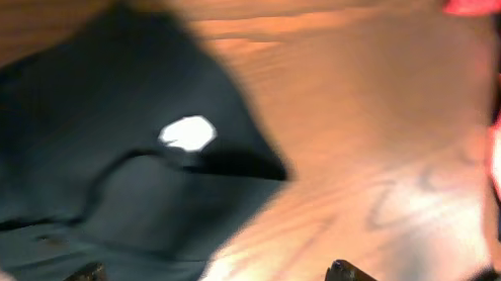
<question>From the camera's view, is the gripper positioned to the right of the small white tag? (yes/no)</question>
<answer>yes</answer>
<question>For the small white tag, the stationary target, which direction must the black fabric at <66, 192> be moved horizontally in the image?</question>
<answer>right</answer>
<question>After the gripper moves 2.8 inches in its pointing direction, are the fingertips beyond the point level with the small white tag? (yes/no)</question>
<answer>no</answer>
